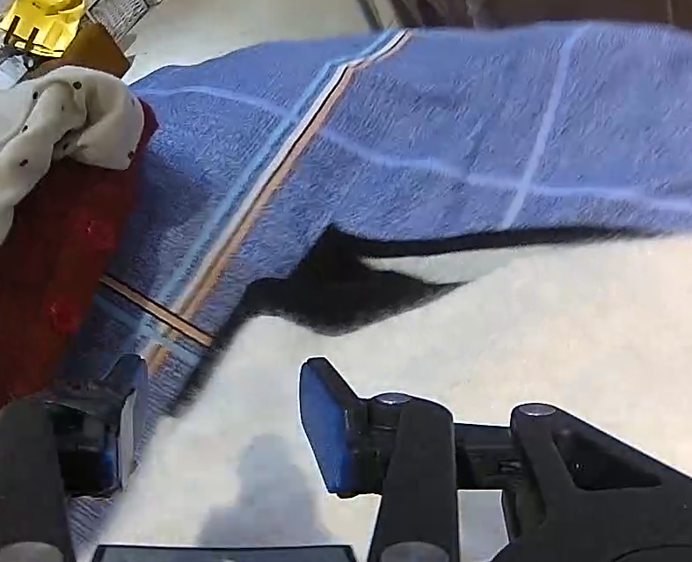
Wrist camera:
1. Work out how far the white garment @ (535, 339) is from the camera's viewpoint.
293 millimetres, roughly.
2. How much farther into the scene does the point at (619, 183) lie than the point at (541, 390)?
Roughly 59 millimetres farther from the camera.
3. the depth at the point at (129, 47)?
Close to 2783 millimetres.
